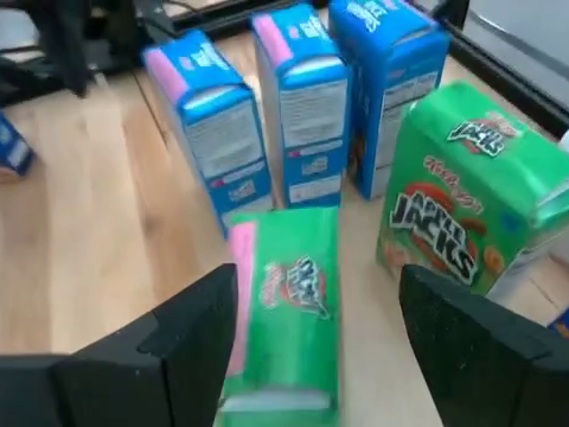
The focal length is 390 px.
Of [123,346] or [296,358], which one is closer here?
[123,346]

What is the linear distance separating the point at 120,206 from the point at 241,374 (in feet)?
1.01

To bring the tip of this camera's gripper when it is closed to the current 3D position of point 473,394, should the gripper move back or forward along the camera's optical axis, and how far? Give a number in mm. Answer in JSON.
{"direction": "back", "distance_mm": 37}

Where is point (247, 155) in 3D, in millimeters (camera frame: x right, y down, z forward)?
(-20, -30, 203)

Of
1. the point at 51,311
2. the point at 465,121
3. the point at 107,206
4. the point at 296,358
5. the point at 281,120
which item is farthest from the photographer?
the point at 107,206

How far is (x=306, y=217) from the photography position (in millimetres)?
147

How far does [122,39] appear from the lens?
0.51 meters

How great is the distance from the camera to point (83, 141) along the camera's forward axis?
44.5cm

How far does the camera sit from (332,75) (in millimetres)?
183

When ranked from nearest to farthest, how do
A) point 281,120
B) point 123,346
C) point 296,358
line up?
point 123,346 < point 296,358 < point 281,120

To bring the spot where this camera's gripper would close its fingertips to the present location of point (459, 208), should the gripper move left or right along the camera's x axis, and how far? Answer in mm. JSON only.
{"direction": "right", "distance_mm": 64}

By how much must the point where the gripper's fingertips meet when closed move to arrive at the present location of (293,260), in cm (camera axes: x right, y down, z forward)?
(-0.7, -0.3, 2.6)

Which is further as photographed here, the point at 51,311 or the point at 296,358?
the point at 51,311

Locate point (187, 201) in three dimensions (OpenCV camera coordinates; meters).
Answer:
(-0.094, -0.012, 0.372)

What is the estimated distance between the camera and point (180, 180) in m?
0.39

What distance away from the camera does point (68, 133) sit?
45.8 cm

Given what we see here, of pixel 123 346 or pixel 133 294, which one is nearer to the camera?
pixel 123 346

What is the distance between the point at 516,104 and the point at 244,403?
16.85 inches

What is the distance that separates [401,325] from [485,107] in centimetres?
14.0

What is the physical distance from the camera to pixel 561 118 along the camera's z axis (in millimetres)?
370

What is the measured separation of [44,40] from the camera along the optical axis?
278 mm

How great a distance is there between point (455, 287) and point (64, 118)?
518 mm

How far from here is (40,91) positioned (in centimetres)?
51.1

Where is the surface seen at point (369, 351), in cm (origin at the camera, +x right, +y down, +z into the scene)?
(5.1, 8.2, 22.9)

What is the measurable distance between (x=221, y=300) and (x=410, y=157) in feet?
0.42

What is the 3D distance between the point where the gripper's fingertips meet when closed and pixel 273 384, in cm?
3.4

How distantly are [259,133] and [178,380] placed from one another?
0.497 ft
